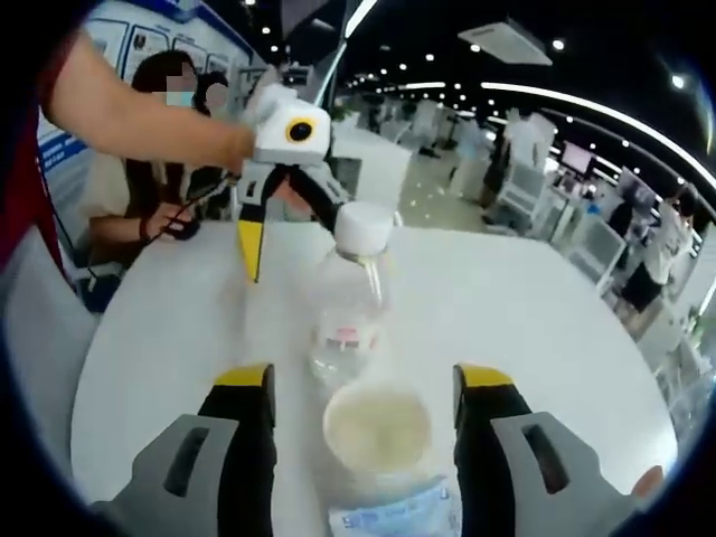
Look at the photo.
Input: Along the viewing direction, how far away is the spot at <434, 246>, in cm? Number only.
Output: 48.9
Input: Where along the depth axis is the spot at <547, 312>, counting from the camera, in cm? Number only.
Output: 36.8
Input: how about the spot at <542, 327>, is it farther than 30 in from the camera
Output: no
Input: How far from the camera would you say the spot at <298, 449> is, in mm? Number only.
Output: 156
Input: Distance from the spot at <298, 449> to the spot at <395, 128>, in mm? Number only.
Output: 4837
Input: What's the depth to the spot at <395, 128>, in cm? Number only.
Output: 404.1
